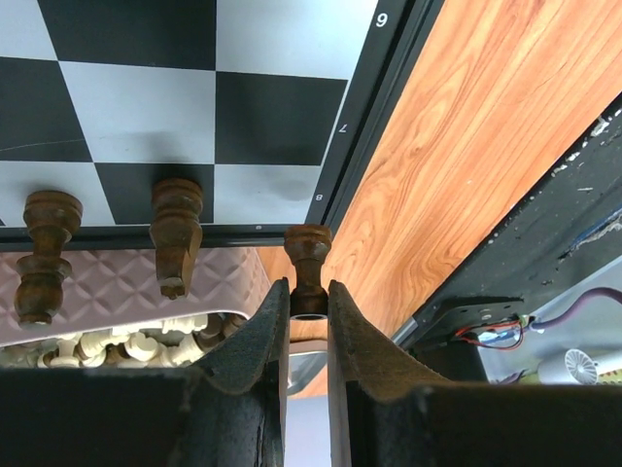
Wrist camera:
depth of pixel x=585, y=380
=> 54.6 centimeters.
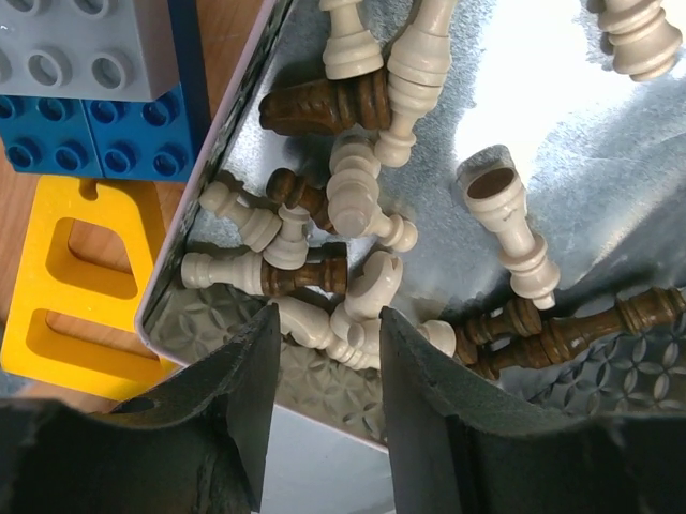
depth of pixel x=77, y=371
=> 21.7 centimeters.
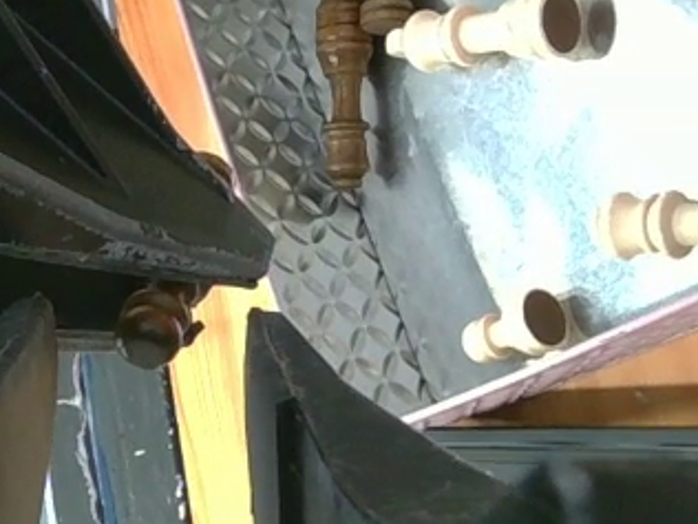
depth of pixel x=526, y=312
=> 24.5 centimeters.
